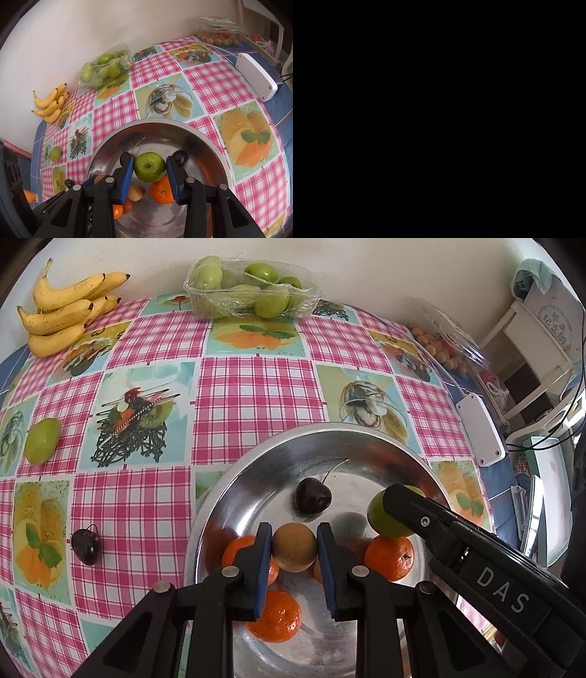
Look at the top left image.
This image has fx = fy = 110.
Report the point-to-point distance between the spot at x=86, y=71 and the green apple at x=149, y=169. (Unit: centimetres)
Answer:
34 cm.
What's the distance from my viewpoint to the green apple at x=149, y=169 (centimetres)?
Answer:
11 cm.
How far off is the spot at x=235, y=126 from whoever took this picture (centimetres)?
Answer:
15 cm.
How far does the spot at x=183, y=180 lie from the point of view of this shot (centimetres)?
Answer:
8 cm.
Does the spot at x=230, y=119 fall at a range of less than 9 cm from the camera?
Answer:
No.
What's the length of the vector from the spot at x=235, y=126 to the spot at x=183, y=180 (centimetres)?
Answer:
14 cm.
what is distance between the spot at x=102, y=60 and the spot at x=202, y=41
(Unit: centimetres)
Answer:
33 cm.
